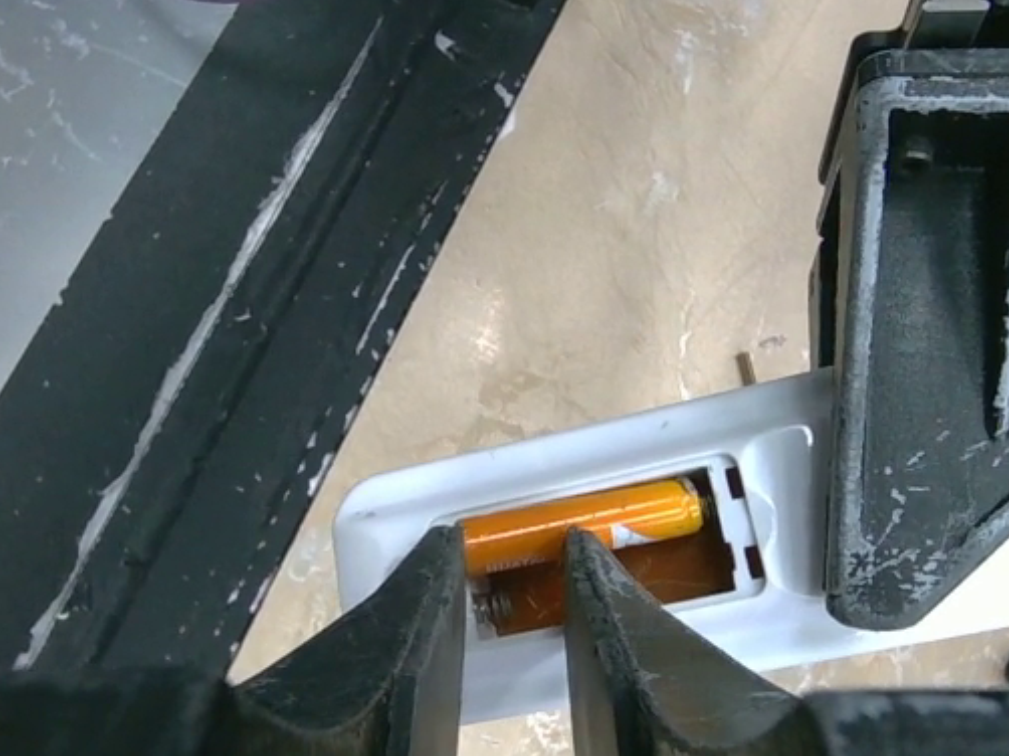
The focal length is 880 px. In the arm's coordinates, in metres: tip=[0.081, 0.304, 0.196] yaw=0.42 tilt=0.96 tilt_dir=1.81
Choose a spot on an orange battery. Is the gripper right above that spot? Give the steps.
Orange battery: at (640, 513)
Where the gripper would land: (514, 547)
Error right in the image ≈ 0.021 m
Error up in the image ≈ 0.005 m
Image right, in the arm's axes = (cos(yaw), sin(yaw)) = (cos(0.42), sin(0.42)) = (0.913, 0.408)
Image up, in the arm's axes = (-sin(yaw), cos(yaw)) = (-0.408, 0.913)
Move = error right × image right + error up × image up = 0.021 × (0.913, 0.408) + 0.005 × (-0.408, 0.913) = (0.017, 0.013) m
Target = tip + move = (0.081, 0.304) + (0.017, 0.013) = (0.098, 0.317) m
Length of the move = √(0.017² + 0.013²) = 0.021 m
Lined up (within 0.02 m)? 0.021 ≥ 0.02, so no
